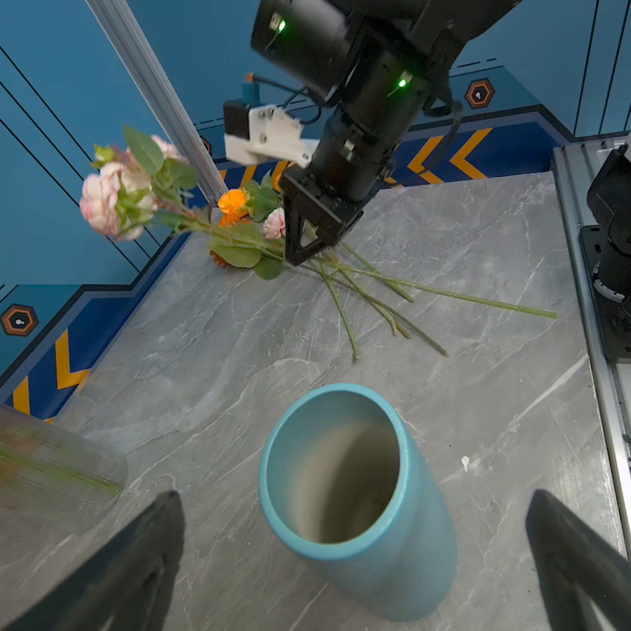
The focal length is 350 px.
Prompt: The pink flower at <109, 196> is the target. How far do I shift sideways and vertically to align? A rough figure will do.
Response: Left by 22 centimeters; up by 3 centimeters

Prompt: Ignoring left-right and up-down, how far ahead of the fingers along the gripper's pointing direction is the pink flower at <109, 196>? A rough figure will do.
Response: 27 centimeters

